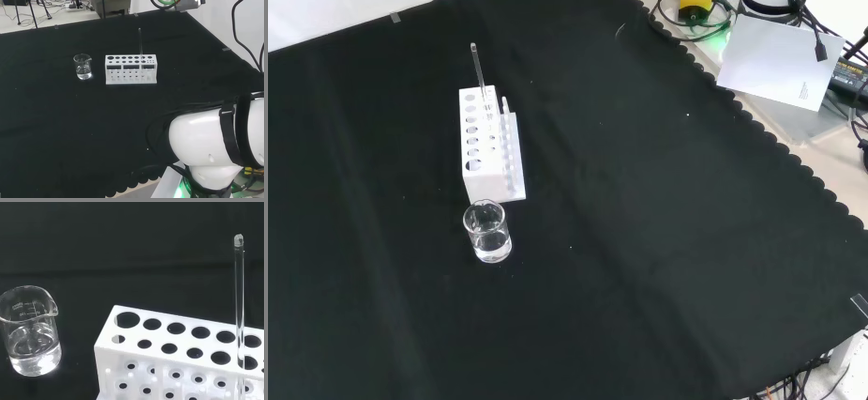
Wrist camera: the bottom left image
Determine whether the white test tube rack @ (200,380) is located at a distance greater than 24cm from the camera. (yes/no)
Yes
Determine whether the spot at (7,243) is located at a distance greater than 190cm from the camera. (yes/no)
No
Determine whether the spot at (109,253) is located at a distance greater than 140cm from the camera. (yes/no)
No
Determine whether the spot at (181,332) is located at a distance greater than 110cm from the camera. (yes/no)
No
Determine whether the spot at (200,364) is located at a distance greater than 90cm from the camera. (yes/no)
No
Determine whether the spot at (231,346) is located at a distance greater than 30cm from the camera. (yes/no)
Yes
